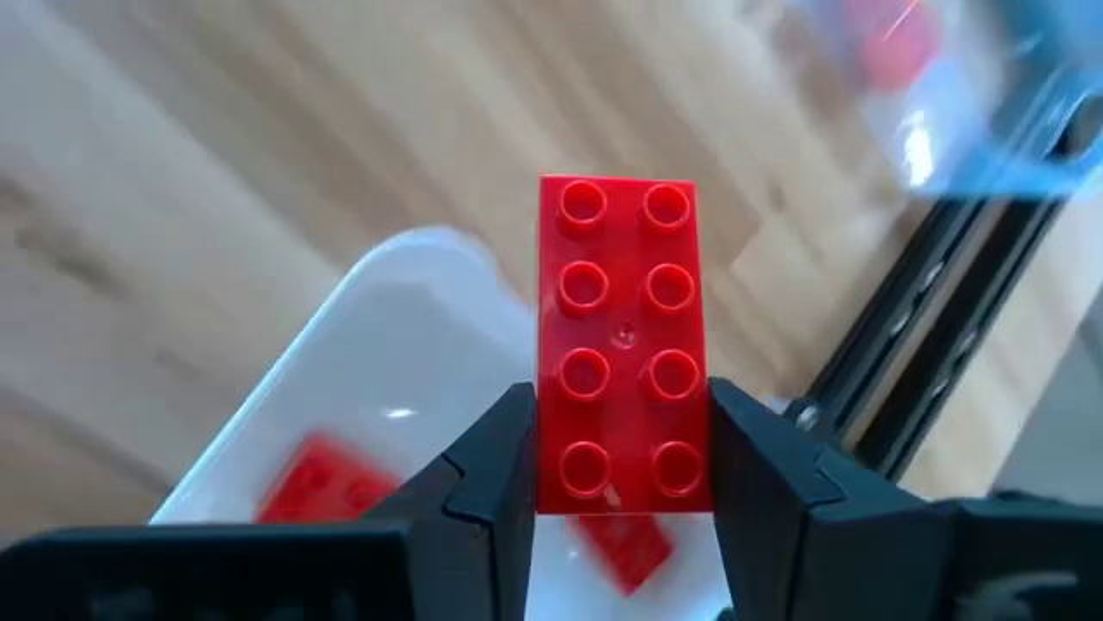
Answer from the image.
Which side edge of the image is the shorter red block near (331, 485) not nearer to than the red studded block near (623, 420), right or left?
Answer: right
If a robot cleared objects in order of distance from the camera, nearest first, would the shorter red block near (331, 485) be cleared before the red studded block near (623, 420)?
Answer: no
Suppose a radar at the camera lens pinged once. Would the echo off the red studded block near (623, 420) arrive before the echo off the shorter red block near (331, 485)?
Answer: yes
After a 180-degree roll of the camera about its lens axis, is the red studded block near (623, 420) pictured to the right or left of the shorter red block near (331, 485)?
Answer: left
